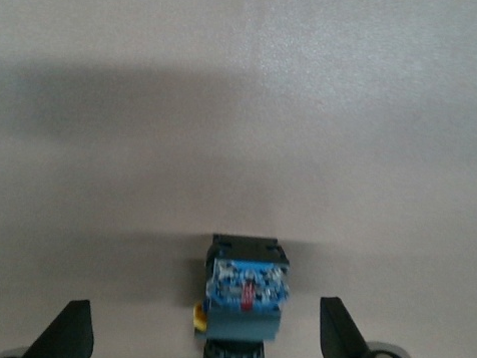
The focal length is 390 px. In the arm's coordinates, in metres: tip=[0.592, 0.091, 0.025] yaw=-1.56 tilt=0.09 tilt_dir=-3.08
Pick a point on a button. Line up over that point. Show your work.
Button: at (246, 307)
Spot straight below the gripper: (206, 300)
Gap right in the image ≈ 0.017 m
Gap up in the image ≈ -0.004 m
Image right, in the arm's axes = (cos(yaw), sin(yaw)) = (cos(-1.56), sin(-1.56)) = (0.011, -1.000)
Image up, in the arm's axes = (-sin(yaw), cos(yaw)) = (1.000, 0.011)
Move = gap right × image right + gap up × image up = 0.017 × (0.011, -1.000) + (-0.004) × (1.000, 0.011) = (-0.004, -0.017) m
Target = tip + move = (0.592, 0.091) + (-0.004, -0.017) = (0.588, 0.074) m
Length of the move = √((-0.004)² + (-0.017)²) = 0.017 m
Already lined up (within 0.02 m)? 0.017 < 0.02, so yes
